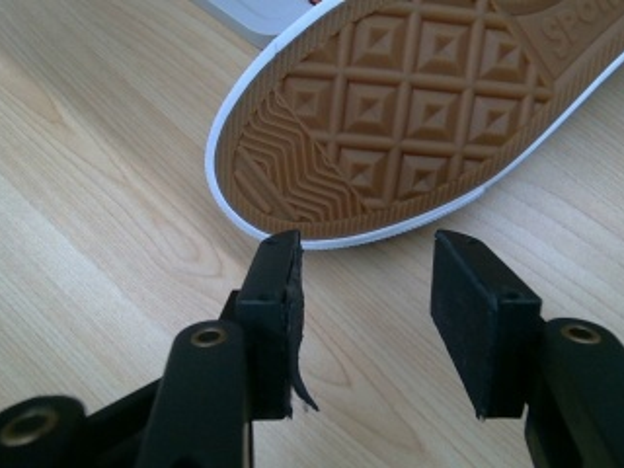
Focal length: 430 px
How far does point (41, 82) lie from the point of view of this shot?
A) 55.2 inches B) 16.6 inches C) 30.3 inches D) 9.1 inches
D
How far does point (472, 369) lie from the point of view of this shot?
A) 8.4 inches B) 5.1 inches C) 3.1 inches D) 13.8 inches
C
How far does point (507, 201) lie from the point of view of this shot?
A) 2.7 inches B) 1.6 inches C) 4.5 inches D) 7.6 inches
D
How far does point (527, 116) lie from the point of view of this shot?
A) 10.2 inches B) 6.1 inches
B
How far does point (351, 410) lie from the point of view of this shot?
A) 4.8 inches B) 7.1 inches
B
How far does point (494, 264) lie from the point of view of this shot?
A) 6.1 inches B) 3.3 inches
B
